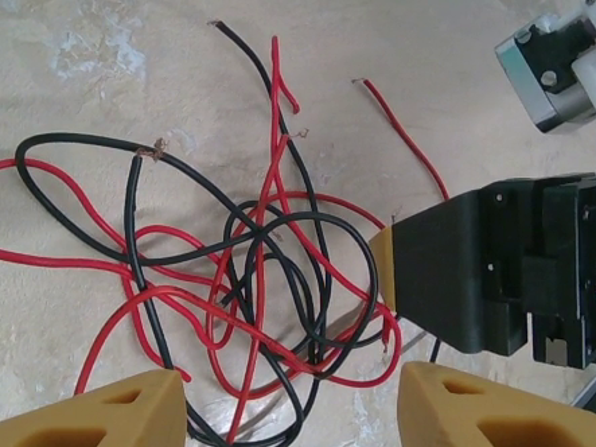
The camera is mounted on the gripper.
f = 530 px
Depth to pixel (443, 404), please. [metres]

That's 0.076 metres.

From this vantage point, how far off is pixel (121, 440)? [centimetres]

That's 6.8 centimetres.

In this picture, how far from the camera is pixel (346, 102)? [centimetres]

Pixel (346, 102) sits about 30.7 centimetres away.

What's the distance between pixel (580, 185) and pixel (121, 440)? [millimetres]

Straight line: 158 millimetres.

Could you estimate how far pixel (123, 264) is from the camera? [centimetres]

Pixel (123, 264) sits about 21.9 centimetres away.

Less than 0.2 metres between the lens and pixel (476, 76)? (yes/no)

no

